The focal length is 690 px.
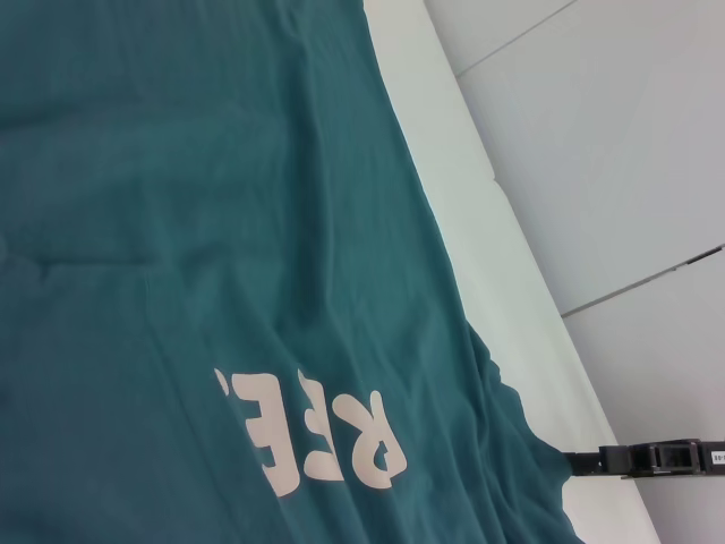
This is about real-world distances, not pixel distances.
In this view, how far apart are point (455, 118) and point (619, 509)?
0.500 metres

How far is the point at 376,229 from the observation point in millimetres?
507

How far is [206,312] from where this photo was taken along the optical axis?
0.311 m

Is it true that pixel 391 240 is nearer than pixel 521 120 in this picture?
Yes

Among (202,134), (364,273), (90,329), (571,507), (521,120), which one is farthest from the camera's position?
(521,120)

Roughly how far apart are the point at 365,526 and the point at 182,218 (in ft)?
0.568

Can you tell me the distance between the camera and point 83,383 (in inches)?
9.37

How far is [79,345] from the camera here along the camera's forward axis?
24.3 centimetres

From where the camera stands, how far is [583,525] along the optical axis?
0.614 metres

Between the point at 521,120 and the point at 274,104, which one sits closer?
the point at 274,104

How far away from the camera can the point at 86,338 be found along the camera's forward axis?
0.247 meters

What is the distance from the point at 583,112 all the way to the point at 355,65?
0.408 meters

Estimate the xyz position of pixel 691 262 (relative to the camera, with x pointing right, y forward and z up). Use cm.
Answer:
(40.3, 83.7, 1.8)

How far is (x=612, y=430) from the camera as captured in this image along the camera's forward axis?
0.871 m

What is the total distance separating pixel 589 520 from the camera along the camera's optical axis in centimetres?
63.3

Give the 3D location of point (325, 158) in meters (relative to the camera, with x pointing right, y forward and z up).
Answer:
(-0.021, 0.478, 0.083)

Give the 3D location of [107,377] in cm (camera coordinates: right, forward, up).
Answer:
(-8.9, 24.8, -3.6)

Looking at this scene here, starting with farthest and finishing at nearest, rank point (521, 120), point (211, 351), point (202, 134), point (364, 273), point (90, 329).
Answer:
point (521, 120), point (364, 273), point (202, 134), point (211, 351), point (90, 329)

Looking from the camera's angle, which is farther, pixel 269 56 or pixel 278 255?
pixel 269 56

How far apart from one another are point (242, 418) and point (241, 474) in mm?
26

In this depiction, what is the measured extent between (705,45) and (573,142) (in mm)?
184

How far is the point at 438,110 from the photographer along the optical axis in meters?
0.837

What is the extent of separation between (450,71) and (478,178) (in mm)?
219
